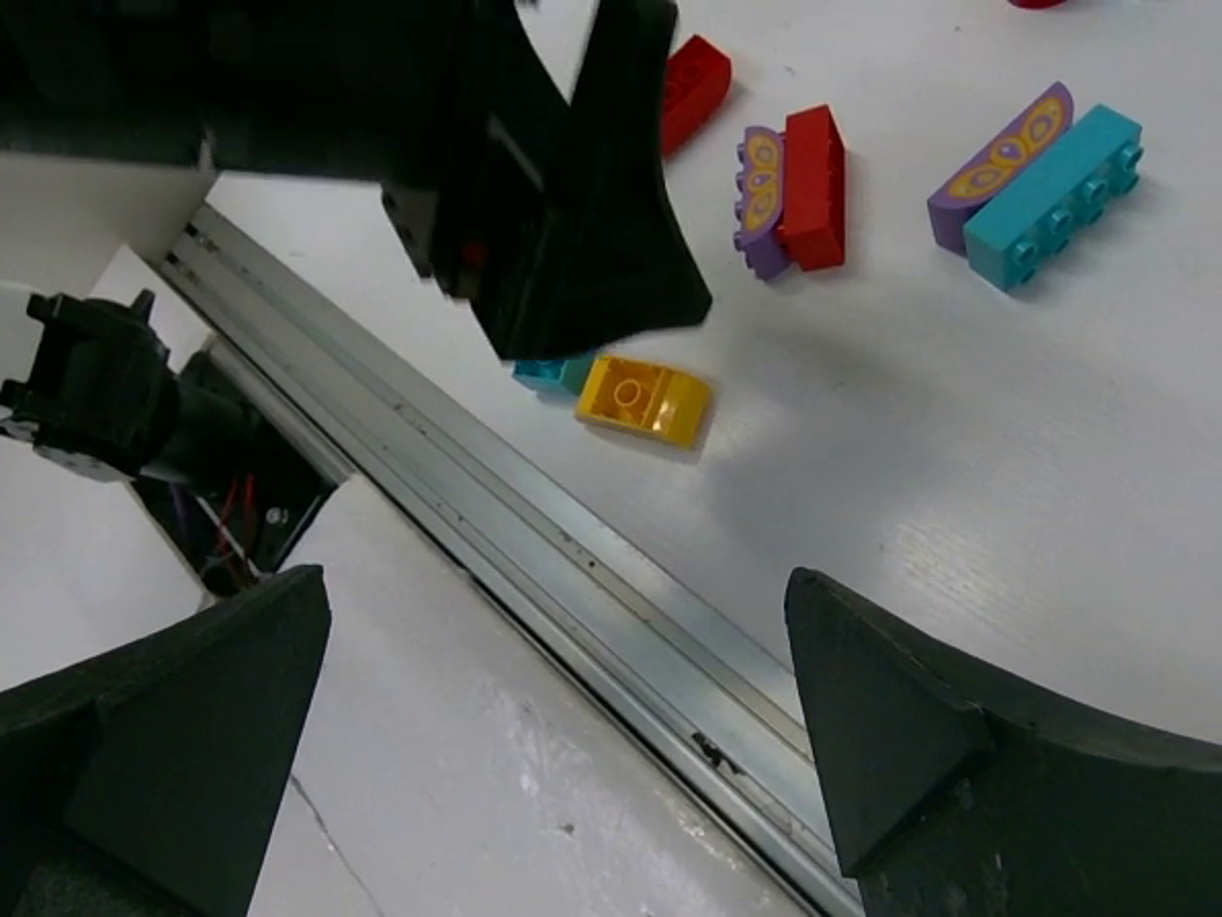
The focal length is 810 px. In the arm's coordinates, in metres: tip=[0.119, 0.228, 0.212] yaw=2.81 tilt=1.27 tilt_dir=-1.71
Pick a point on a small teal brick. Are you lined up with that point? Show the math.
Small teal brick: pixel (1061, 195)
Where the gripper would land, going straight down: (832, 686)
Error right in the image ≈ 0.107 m
Error up in the image ≈ 0.166 m
Image right, in the arm's axes = (cos(yaw), sin(yaw)) = (cos(2.81), sin(2.81)) = (-0.946, 0.326)
Image up, in the arm's axes = (-sin(yaw), cos(yaw)) = (-0.326, -0.946)
Move = error right * image right + error up * image up = 0.107 * (-0.946, 0.326) + 0.166 * (-0.326, -0.946) = (-0.155, -0.122) m
Target = tip + move = (0.119, 0.228) + (-0.155, -0.122) = (-0.036, 0.106) m
Distance to move = sqrt((-0.155)^2 + (-0.122)^2) = 0.197 m
Lined up (within 0.02 m)? 0.197 >= 0.02, so no
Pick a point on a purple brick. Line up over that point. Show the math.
Purple brick: pixel (760, 183)
Where the gripper would land, going straight down: (832, 686)
Error right in the image ≈ -0.002 m
Error up in the image ≈ 0.215 m
Image right, in the arm's axes = (cos(yaw), sin(yaw)) = (cos(2.81), sin(2.81)) = (-0.946, 0.326)
Image up, in the arm's axes = (-sin(yaw), cos(yaw)) = (-0.326, -0.946)
Move = error right * image right + error up * image up = -0.002 * (-0.946, 0.326) + 0.215 * (-0.326, -0.946) = (-0.068, -0.204) m
Target = tip + move = (0.119, 0.228) + (-0.068, -0.204) = (0.051, 0.024) m
Distance to move = sqrt((-0.068)^2 + (-0.204)^2) = 0.215 m
Lined up to begin with (within 0.02 m)? 0.215 >= 0.02, so no
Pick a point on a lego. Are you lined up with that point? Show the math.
Lego: pixel (1020, 144)
Where the gripper would land, going straight down: (832, 686)
Error right in the image ≈ 0.098 m
Error up in the image ≈ 0.194 m
Image right, in the arm's axes = (cos(yaw), sin(yaw)) = (cos(2.81), sin(2.81)) = (-0.946, 0.326)
Image up, in the arm's axes = (-sin(yaw), cos(yaw)) = (-0.326, -0.946)
Move = error right * image right + error up * image up = 0.098 * (-0.946, 0.326) + 0.194 * (-0.326, -0.946) = (-0.156, -0.152) m
Target = tip + move = (0.119, 0.228) + (-0.156, -0.152) = (-0.037, 0.076) m
Distance to move = sqrt((-0.156)^2 + (-0.152)^2) = 0.218 m
Lined up (within 0.02 m)? 0.218 >= 0.02, so no
